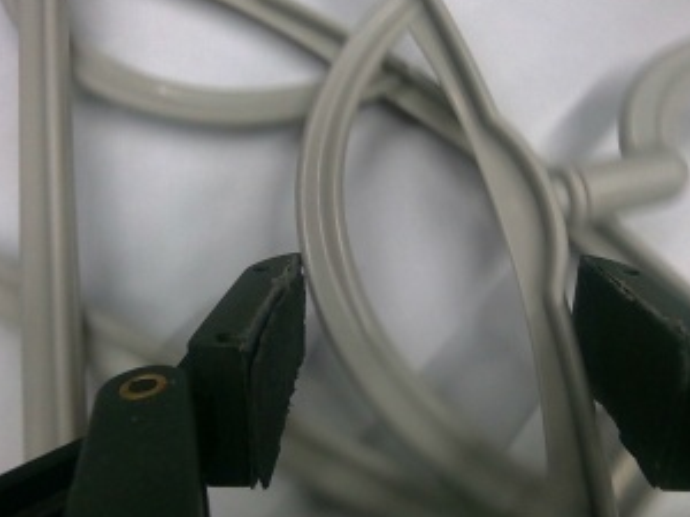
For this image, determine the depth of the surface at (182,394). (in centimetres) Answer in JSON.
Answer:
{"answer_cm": 6.4}
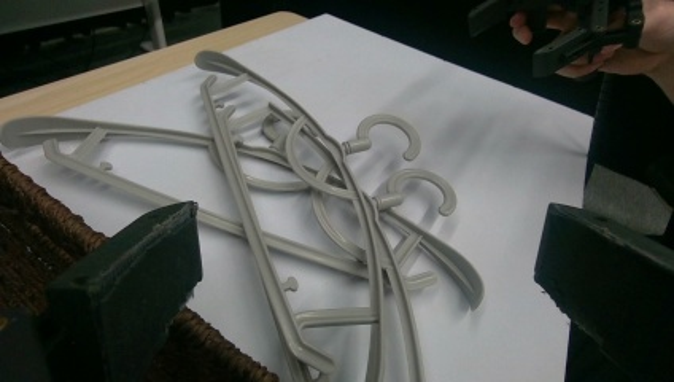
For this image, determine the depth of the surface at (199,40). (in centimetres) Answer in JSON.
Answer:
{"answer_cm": 56.6}
